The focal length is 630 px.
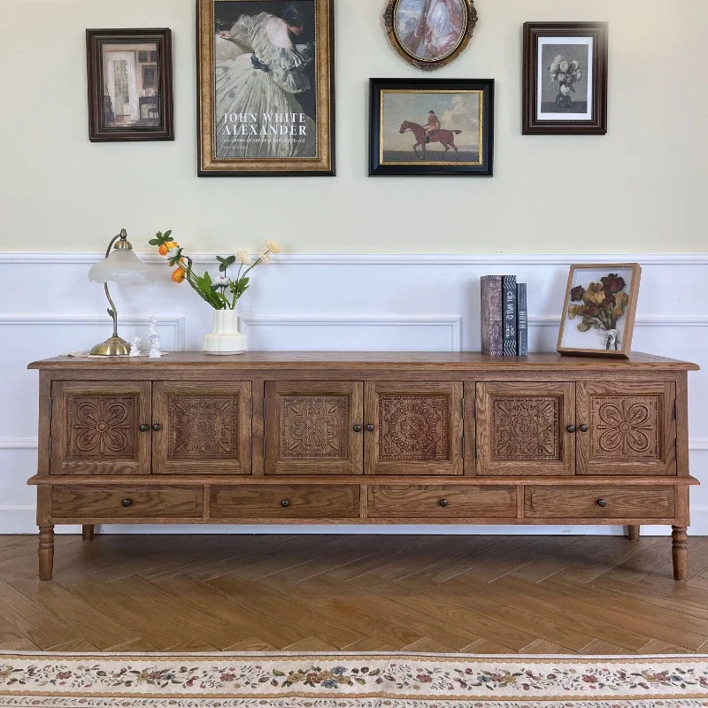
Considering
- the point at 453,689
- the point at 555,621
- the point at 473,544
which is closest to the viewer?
the point at 453,689

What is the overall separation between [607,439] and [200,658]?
5.17ft

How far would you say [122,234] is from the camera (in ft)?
8.49

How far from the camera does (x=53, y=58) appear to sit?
2.83 metres

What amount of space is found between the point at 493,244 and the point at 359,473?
48.9 inches

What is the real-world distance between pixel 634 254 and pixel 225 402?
6.27ft

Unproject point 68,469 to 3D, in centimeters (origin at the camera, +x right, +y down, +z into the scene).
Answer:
(-106, 43, 234)

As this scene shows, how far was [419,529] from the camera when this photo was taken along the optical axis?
113 inches

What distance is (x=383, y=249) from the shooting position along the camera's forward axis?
9.42ft

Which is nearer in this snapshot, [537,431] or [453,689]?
[453,689]

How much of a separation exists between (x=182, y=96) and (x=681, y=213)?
7.61 ft

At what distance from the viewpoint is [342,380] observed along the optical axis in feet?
7.64

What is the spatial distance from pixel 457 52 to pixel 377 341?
1330 mm

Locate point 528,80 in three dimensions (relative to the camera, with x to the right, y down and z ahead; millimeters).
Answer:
(777, -1213, 2785)

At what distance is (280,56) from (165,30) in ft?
1.70

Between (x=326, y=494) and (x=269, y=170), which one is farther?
(x=269, y=170)

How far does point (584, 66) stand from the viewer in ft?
9.18

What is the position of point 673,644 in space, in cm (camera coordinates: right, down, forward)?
(95, 86, 186)

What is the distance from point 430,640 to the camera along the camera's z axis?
1879 mm

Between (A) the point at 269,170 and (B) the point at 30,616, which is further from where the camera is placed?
(A) the point at 269,170

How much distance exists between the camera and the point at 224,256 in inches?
113

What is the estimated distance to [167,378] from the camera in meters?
2.33

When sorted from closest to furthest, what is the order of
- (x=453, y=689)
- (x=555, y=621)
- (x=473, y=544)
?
1. (x=453, y=689)
2. (x=555, y=621)
3. (x=473, y=544)
